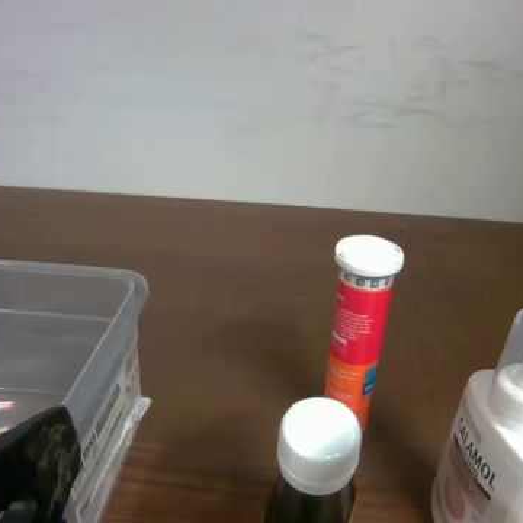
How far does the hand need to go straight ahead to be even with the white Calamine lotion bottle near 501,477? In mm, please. 65 millimetres.
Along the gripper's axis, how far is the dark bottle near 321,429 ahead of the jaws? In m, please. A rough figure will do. 0.05 metres.
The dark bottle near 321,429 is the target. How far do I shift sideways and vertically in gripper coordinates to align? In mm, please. 7 millimetres right and 51 millimetres down.
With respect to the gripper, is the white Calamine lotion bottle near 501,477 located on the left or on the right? Right.
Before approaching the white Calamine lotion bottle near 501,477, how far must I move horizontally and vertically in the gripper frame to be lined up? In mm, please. 80 millimetres right and 87 millimetres down.
